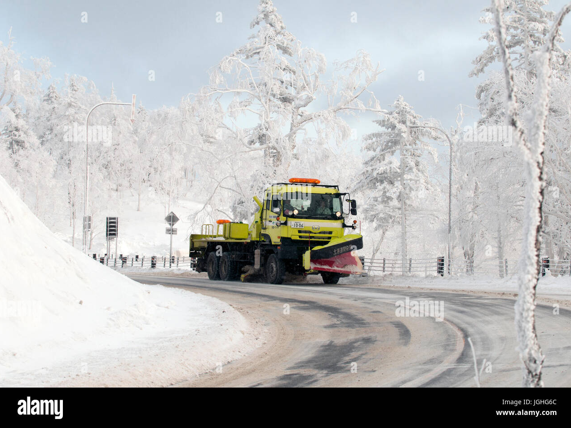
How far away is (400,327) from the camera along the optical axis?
32.0ft

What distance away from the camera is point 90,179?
63.9 metres

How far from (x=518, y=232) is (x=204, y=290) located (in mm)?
19305

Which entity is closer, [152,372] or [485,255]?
[152,372]

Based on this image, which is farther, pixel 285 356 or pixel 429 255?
pixel 429 255

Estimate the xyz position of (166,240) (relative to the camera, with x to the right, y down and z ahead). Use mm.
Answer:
(-15277, 3353, 68921)

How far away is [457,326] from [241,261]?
547 inches

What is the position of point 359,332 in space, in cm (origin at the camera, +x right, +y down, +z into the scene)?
(130, 209, 946)

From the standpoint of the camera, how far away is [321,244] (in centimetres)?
1970

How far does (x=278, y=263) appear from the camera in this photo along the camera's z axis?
20.1m

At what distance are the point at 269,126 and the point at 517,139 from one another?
26.8m

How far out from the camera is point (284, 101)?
1241 inches

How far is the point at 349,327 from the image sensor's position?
998 centimetres

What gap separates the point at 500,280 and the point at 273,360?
647 inches

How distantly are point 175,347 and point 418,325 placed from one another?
4.68 m

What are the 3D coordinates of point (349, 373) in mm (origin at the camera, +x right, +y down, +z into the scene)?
(756, 1895, 6334)

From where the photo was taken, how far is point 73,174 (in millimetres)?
57880

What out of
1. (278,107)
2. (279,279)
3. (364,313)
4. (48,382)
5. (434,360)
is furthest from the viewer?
(278,107)

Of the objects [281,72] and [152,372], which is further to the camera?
[281,72]

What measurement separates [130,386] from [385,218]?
1371 inches

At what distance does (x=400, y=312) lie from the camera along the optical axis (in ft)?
37.9

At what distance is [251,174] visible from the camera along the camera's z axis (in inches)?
1243

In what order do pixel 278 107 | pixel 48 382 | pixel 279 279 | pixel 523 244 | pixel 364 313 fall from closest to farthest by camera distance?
pixel 523 244 → pixel 48 382 → pixel 364 313 → pixel 279 279 → pixel 278 107
